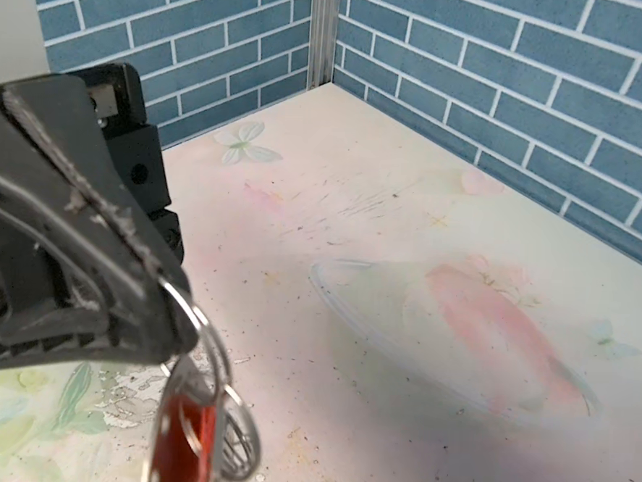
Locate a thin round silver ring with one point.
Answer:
(204, 324)

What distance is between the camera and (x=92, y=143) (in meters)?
0.100

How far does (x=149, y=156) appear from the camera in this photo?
0.470 feet

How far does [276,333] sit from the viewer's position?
496mm

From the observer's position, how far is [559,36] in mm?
608

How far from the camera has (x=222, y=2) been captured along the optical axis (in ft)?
2.316

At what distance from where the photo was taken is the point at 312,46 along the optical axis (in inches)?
33.97

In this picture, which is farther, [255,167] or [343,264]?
[255,167]

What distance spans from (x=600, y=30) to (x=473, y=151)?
20.5cm

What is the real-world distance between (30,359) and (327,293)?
44.1 centimetres

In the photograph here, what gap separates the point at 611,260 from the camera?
24.21 inches

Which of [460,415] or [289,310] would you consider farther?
[289,310]

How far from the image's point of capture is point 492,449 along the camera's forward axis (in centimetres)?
44.5

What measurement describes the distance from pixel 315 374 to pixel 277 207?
228 mm

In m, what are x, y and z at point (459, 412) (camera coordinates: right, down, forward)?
(0.111, 0.138, 0.465)

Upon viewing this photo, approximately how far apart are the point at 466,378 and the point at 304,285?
171 mm

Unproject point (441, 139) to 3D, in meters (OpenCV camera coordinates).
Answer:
(0.166, -0.140, 0.783)

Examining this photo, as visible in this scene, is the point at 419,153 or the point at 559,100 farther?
the point at 419,153

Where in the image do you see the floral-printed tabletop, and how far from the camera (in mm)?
(475, 459), 438 mm
